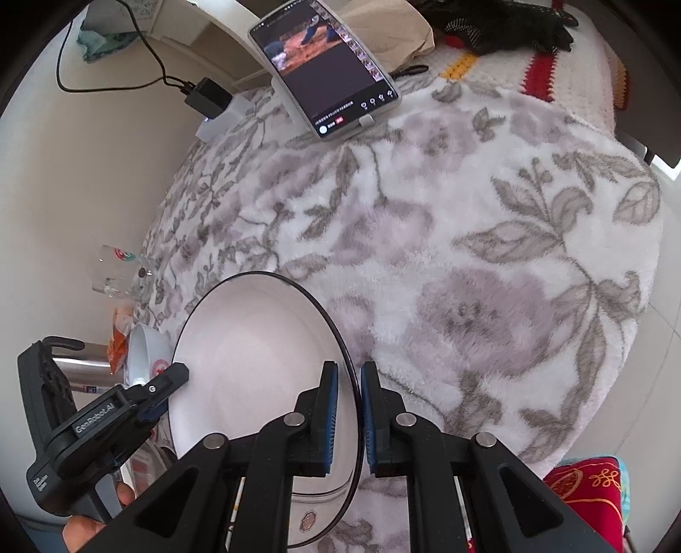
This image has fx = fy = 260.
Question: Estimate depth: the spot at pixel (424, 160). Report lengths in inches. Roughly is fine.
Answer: 6 in.

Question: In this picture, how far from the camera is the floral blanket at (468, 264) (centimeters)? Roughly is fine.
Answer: 12 cm.

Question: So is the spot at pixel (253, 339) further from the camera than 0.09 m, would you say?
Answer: Yes.

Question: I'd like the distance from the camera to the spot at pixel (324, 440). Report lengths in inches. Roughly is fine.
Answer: 3 in.

